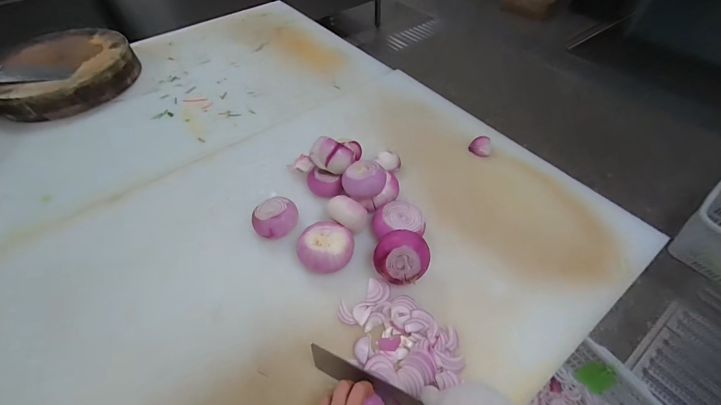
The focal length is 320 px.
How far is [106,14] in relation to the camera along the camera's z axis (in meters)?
1.674

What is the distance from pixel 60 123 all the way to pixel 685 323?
7.262ft

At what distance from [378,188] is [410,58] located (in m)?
1.961

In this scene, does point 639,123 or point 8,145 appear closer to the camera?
point 8,145

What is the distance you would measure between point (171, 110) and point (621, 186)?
1.916m

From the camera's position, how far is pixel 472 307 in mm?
554

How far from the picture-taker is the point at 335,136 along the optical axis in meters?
0.817

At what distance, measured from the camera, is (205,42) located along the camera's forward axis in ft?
3.646

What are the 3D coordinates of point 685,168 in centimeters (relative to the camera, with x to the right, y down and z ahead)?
(130.5, -13.7, 127.0)

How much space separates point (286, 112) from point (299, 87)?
4.59 inches

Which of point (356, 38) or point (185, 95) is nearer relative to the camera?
point (185, 95)

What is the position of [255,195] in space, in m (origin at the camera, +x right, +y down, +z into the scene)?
(-0.233, -0.014, 0.701)

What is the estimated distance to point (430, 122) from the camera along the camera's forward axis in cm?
81.9

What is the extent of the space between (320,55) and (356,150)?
479mm

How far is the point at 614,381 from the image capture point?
30.82 inches

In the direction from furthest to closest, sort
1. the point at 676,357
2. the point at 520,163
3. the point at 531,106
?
1. the point at 531,106
2. the point at 676,357
3. the point at 520,163

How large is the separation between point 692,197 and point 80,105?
7.201 feet

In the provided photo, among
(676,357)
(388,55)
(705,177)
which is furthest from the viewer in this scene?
(388,55)

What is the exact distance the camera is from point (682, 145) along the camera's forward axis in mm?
1254

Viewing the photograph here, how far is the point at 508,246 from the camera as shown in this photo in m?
0.603

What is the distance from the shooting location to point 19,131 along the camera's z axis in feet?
2.738

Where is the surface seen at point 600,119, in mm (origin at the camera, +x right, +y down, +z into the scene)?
(1113, -384, 1468)

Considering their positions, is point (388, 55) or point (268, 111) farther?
point (388, 55)
